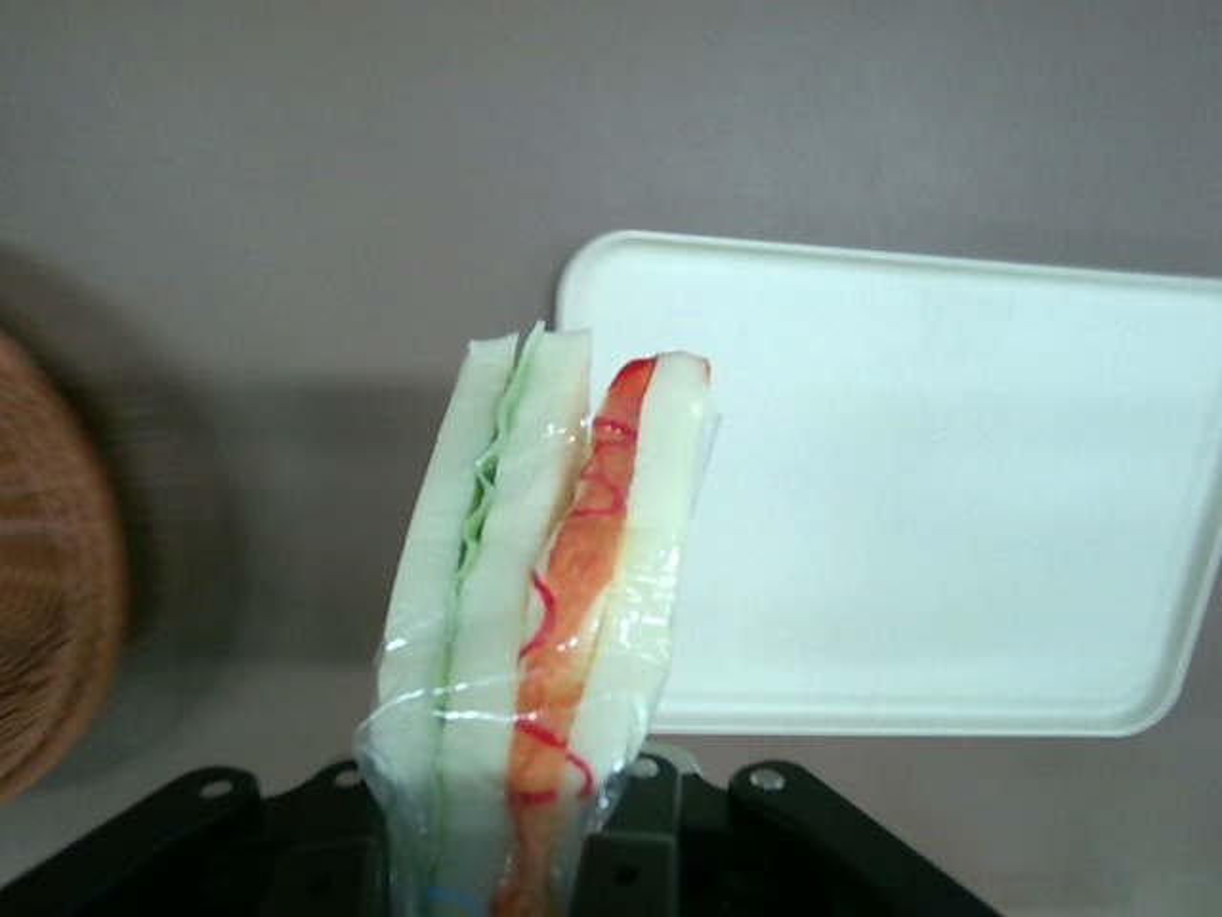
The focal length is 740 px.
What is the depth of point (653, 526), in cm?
12.2
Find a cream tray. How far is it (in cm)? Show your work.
Pixel: (953, 497)
Opposite edges: (886, 733), (890, 254)
Size in pixels = √((890 - 886)² + (733 - 254)²) = 479 px
Real size ≈ 27.3 cm
Distance = focal length · real size / size in pixels = 740 · 27.3 / 479 = 42.2 cm
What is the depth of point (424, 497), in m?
0.13
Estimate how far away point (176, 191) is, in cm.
33.7
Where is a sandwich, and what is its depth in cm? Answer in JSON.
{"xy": [545, 610], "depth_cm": 11.5}
